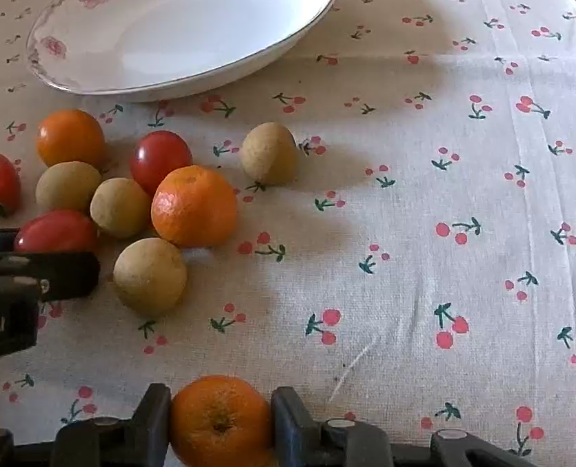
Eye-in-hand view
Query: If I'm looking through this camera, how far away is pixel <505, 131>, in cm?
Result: Its depth is about 23.2 cm.
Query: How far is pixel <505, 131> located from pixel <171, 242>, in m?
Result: Around 0.165 m.
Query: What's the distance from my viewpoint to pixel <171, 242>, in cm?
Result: Approximately 19.7 cm.
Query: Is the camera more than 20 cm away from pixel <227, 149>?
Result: yes
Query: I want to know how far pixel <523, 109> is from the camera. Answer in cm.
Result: It's 24.0 cm away.
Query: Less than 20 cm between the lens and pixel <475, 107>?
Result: no
